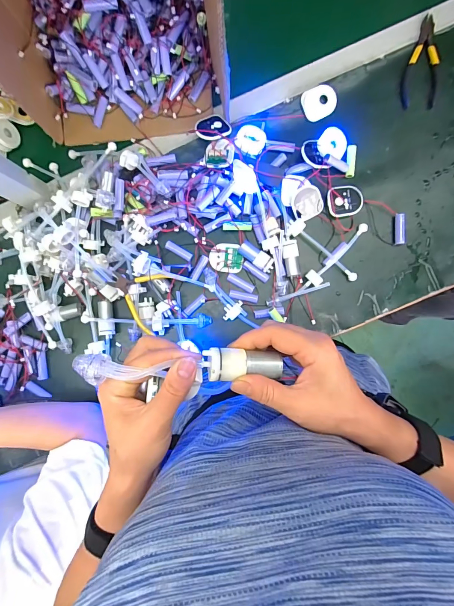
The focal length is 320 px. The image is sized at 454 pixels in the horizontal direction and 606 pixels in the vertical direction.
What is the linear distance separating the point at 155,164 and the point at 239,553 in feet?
1.819

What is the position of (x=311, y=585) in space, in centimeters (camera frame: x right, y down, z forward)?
(3.6, 12.2, 13.6)

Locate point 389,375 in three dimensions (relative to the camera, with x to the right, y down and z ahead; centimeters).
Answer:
(71.4, 31.7, 139.3)

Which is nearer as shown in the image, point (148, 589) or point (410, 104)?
point (148, 589)

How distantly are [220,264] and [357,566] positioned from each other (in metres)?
0.460

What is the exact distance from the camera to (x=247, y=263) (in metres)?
0.554

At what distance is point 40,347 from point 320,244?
527 mm

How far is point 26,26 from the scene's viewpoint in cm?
50.7

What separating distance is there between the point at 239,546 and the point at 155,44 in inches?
26.07

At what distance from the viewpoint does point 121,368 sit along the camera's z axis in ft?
0.817

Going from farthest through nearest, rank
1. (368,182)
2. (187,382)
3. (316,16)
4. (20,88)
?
(316,16) → (368,182) → (20,88) → (187,382)

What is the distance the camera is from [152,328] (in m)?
0.536

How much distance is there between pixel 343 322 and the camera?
1.826 feet

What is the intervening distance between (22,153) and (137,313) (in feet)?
1.261

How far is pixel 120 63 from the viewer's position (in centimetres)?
53.8

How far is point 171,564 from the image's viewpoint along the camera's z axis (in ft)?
0.517

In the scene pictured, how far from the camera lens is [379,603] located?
0.131 meters

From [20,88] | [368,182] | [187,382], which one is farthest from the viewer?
[368,182]

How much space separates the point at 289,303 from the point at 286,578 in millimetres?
438

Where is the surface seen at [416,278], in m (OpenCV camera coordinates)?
(0.331, -0.042, 0.553)

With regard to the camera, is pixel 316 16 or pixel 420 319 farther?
pixel 420 319

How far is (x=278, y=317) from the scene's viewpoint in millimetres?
538

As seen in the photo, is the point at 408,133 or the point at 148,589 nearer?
the point at 148,589
